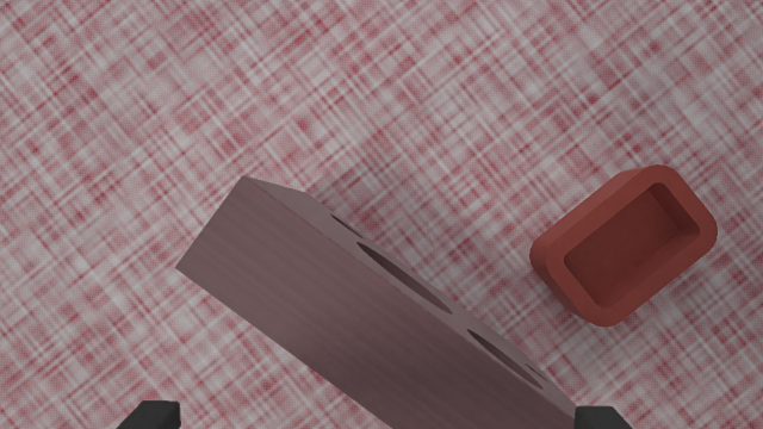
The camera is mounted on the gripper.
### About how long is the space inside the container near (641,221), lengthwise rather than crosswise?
6.4 centimeters

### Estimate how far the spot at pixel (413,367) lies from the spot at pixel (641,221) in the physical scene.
17.3 centimeters

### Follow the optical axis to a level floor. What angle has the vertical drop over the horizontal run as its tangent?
90 deg

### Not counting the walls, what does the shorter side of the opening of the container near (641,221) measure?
3.5 centimeters

